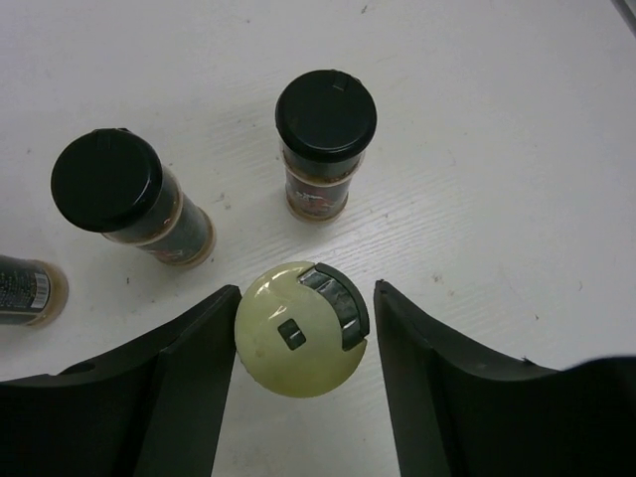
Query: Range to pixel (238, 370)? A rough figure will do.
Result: about 230 millimeters
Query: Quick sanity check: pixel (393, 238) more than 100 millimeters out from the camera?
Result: yes
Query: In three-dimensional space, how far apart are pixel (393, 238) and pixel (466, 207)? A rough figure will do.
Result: about 55 millimeters
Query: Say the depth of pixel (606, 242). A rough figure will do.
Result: about 259 millimeters
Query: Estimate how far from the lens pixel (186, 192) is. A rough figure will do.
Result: about 253 millimeters
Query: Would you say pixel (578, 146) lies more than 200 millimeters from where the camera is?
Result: yes
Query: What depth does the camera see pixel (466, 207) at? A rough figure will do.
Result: about 259 millimeters
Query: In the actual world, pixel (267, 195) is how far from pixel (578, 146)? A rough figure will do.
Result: about 221 millimeters
